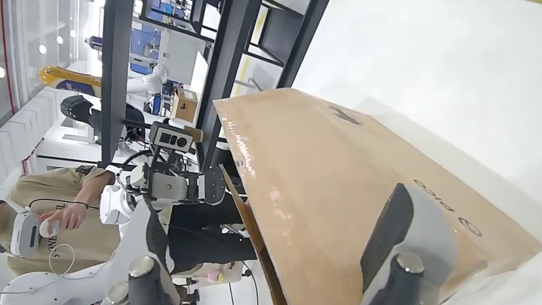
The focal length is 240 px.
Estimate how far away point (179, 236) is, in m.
0.896
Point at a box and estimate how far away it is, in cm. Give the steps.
Pixel: (185, 101)
Edge pixels: (181, 119), (188, 90)
Apparent size = √((188 - 181)² + (119 - 90)²) = 30 px
Actual size ≈ 20.8 cm
Distance from the camera = focal length × actual size / apparent size = 240 × 20.8 / 30 = 166.4 cm
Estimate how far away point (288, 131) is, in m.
0.223
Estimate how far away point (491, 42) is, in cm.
25.9
